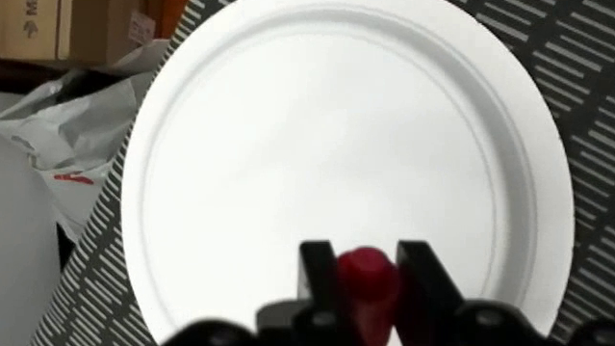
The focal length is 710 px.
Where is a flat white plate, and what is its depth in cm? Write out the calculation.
Position in the image: (326, 122)
Endpoints: (125, 162), (564, 150)
Apparent size = √((564 − 125)² + (162 − 150)²) = 439 px
True size ≈ 25.0 cm
Depth = focal length × true size / apparent size = 710 × 25.0 / 439 = 40.4 cm
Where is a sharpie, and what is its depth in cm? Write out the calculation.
Position in the image: (369, 278)
Endpoints: (359, 248), (389, 336)
Apparent size = √((389 − 359)² + (336 − 248)²) = 93 px
True size ≈ 2.1 cm
Depth = focal length × true size / apparent size = 710 × 2.1 / 93 = 16.0 cm
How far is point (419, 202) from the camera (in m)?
0.355
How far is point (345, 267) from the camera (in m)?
0.156
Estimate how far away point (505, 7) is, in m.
0.333
